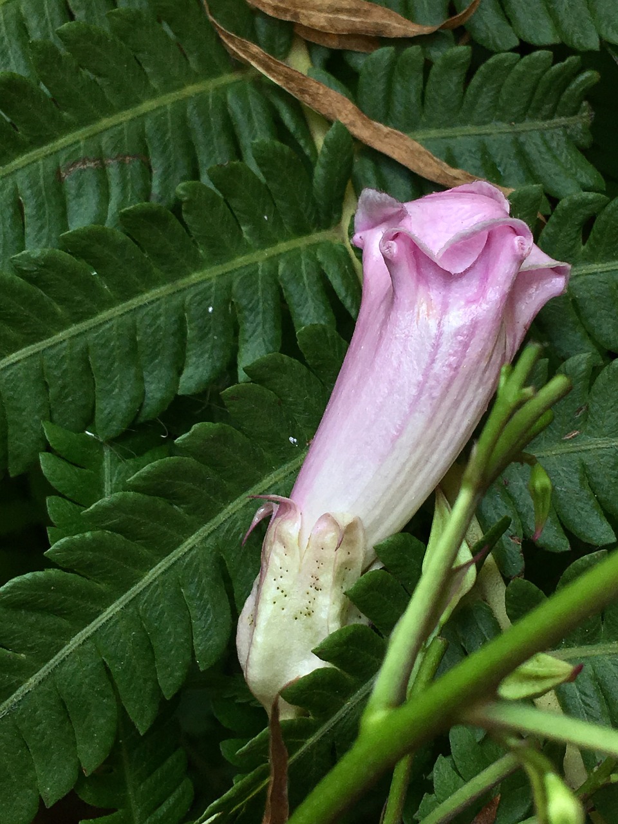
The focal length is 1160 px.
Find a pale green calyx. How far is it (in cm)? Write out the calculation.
Position in the image: (297, 598)
Endpoints: (261, 702), (326, 514)
Size in pixels = sqrt((326 - 261)^2 + (702 - 514)^2) = 199 px
Physical size: about 2.6 cm
Depth = focal length * physical size / size in pixels = 1160 * 2.6 / 199 = 15.2 cm
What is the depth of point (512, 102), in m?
0.178
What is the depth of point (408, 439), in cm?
15.0
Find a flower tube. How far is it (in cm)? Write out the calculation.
Position in the image: (394, 408)
Endpoints: (258, 696), (497, 190)
Size in pixels = sqrt((497 - 258)^2 + (696 - 190)^2) = 560 px
Physical size: about 7.3 cm
Depth = focal length * physical size / size in pixels = 1160 * 7.3 / 560 = 15.1 cm
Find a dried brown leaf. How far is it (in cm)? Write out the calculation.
Position in the image: (345, 114)
Endpoints: (205, 2), (508, 193)
Size in pixels = sqrt((508 - 205)^2 + (193 - 2)^2) = 358 px
Physical size: about 5.4 cm
Depth = focal length * physical size / size in pixels = 1160 * 5.4 / 358 = 17.5 cm
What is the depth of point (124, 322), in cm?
16.5
